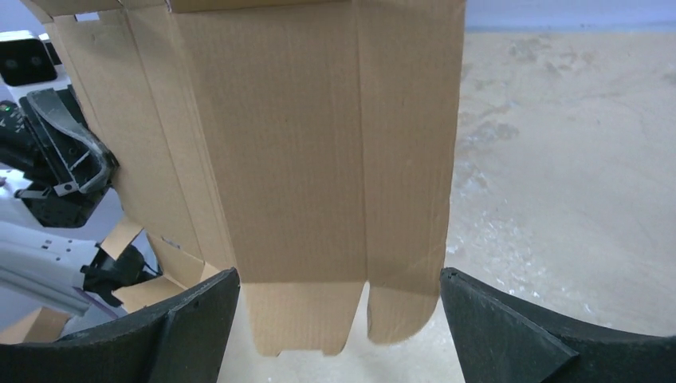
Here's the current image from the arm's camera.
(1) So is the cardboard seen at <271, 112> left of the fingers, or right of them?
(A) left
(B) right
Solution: A
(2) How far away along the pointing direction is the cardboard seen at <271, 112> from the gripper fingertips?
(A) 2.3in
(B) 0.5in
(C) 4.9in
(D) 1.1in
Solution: A
